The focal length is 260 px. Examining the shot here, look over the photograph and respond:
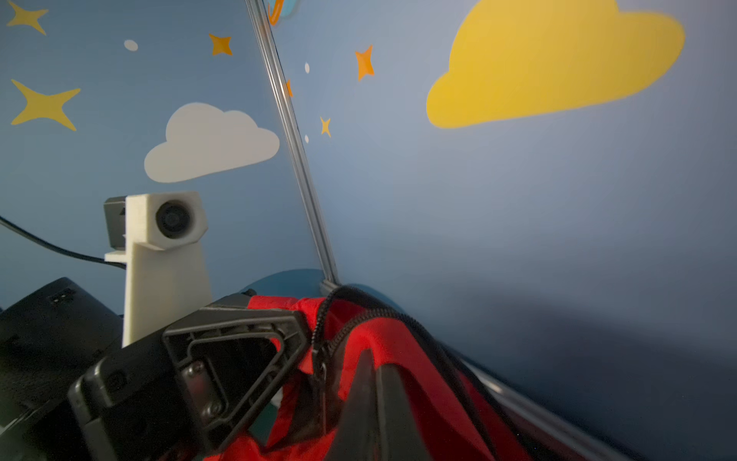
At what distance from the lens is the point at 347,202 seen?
67.0 cm

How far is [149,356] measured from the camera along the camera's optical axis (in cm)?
12.5

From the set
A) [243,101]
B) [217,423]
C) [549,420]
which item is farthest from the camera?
[243,101]

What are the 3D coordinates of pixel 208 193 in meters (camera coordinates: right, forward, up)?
(-0.411, 0.655, 0.041)

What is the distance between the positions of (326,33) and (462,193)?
1.304ft

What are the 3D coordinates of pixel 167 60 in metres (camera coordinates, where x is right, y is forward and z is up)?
(-0.463, 0.586, 0.319)

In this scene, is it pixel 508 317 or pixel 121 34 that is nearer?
pixel 508 317

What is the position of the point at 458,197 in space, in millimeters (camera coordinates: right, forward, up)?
(139, 407, 20)

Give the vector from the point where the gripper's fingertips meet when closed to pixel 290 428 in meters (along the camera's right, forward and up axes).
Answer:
(-0.038, 0.032, -0.049)

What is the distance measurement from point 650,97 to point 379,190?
0.400m

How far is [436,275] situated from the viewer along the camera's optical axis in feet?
1.666

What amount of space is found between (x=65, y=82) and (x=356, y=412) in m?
0.776

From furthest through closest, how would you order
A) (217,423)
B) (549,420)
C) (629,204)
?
(549,420) → (629,204) → (217,423)

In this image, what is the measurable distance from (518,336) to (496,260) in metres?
0.128

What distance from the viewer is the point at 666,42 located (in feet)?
0.707

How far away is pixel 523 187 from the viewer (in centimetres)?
32.9

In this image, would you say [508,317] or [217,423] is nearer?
[217,423]

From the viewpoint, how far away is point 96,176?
52.9 centimetres

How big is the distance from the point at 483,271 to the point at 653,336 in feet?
0.626

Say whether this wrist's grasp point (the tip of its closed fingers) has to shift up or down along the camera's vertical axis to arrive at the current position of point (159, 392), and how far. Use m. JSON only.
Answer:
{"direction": "down", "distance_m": 0.031}

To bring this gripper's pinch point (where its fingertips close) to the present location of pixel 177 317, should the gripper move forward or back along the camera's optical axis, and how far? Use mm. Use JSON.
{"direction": "forward", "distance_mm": 52}

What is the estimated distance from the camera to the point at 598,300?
12.34 inches

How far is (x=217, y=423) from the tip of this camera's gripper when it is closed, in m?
0.094

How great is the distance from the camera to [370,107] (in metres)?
0.490

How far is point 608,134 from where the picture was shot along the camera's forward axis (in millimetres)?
260

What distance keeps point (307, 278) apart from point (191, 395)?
29.04 inches

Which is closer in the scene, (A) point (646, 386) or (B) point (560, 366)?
(A) point (646, 386)
